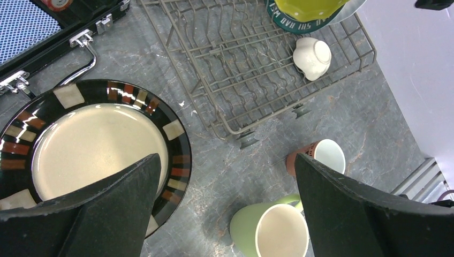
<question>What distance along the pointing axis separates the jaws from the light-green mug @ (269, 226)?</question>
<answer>3.2 cm along the approach axis.</answer>
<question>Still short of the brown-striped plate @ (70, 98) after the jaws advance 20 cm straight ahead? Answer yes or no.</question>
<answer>No</answer>
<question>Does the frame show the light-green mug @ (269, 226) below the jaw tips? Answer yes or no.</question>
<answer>Yes.</answer>
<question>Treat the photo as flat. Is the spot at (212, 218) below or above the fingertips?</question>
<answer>In the photo, the spot at (212, 218) is below the fingertips.</answer>
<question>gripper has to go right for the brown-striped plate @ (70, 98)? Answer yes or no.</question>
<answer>No</answer>
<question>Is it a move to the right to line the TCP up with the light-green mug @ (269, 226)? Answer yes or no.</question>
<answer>Yes</answer>
